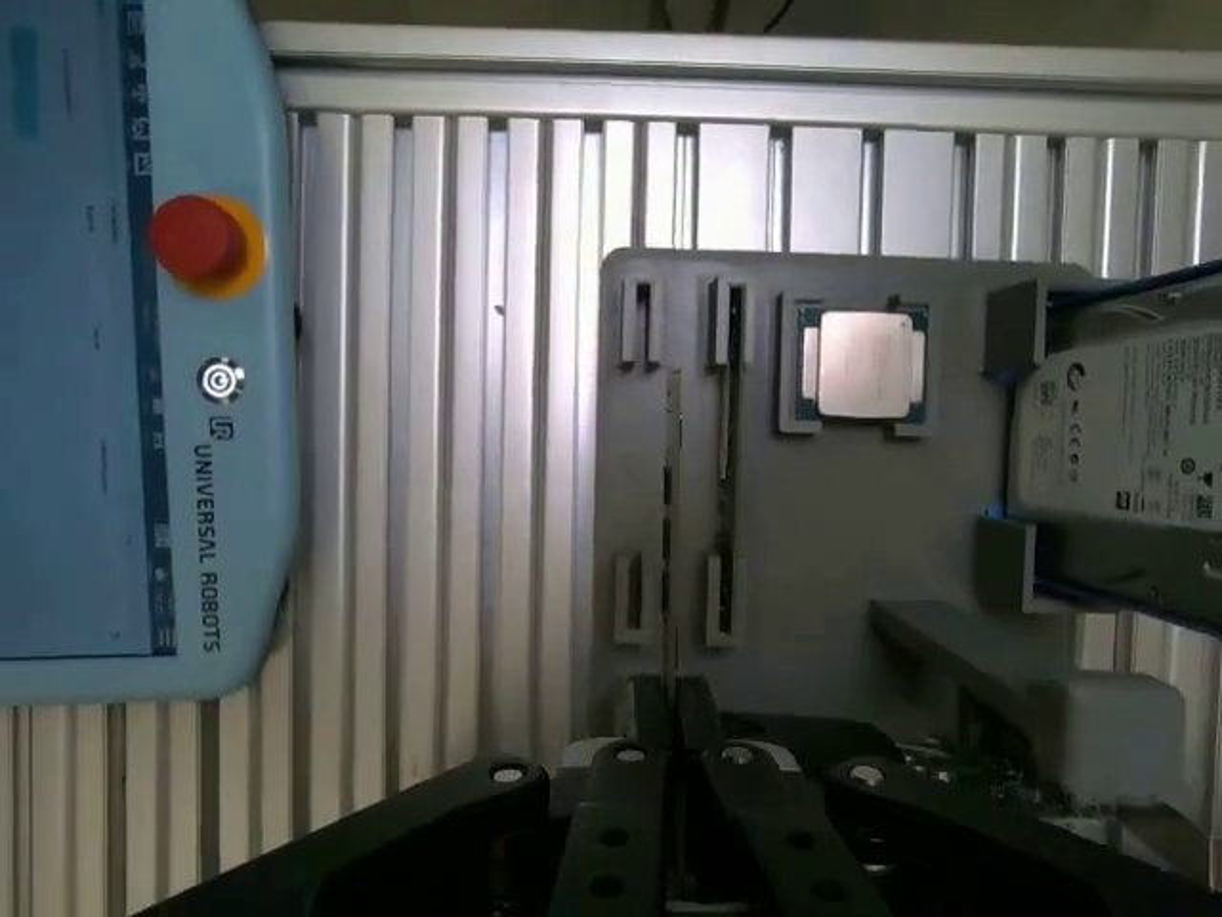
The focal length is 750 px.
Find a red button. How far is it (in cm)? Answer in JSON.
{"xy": [197, 239], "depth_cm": 25.9}
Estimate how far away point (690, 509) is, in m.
0.314
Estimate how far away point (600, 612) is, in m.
0.317
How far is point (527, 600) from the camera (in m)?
0.323
